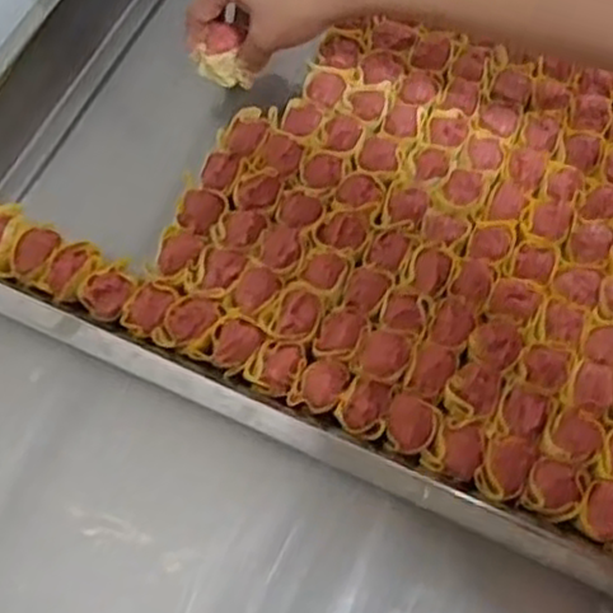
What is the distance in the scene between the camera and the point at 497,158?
1.737ft

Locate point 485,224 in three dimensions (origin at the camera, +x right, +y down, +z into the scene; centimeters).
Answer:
(11.4, -5.2, 52.1)

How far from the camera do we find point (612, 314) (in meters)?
0.488

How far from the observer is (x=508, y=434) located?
47.9 centimetres

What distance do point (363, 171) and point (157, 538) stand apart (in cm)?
24.6

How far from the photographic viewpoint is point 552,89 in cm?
53.5

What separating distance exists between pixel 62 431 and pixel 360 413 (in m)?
0.186

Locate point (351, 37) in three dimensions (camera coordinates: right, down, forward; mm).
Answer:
(31, -188, 565)

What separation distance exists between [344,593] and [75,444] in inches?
7.20

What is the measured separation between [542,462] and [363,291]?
0.144 metres

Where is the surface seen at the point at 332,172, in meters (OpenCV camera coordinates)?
(0.018, -0.088, 0.541)

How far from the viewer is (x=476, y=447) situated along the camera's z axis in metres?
0.486

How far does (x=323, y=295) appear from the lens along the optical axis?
0.517 m

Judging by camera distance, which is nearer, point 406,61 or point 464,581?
point 464,581

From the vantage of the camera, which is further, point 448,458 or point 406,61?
point 406,61

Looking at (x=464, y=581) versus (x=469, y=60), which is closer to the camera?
(x=464, y=581)

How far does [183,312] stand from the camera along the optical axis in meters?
0.524

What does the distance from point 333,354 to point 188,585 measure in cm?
14.8

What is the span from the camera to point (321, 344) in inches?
20.31

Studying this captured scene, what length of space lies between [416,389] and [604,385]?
0.360 feet

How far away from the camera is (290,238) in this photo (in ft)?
1.732
